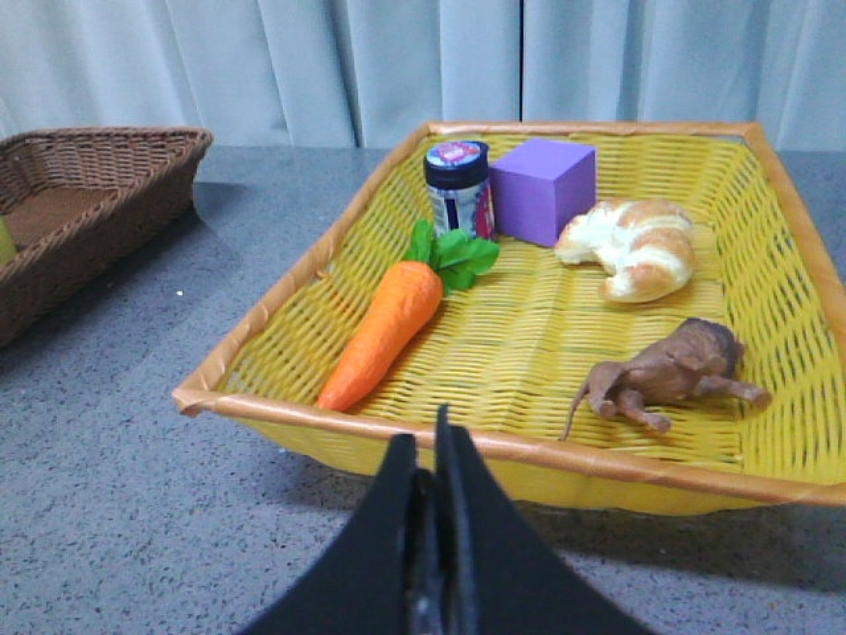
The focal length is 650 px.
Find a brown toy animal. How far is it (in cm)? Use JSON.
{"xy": [668, 375], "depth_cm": 33.7}
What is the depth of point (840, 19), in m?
0.595
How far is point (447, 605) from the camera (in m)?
0.092
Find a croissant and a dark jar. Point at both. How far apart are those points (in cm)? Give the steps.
Croissant: at (633, 246), depth ≈ 43.5 cm
Dark jar: at (459, 189), depth ≈ 47.1 cm
Offset in the image plane ≈ 12.2 cm
Depth offset = 47.1 − 43.5 = 3.6 cm
Distance = √(offset in the image plane² + depth offset²) = √(12.2² + 3.6²) = 12.7 cm
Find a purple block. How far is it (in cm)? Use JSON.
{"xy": [542, 189], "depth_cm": 48.5}
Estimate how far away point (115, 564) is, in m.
0.306
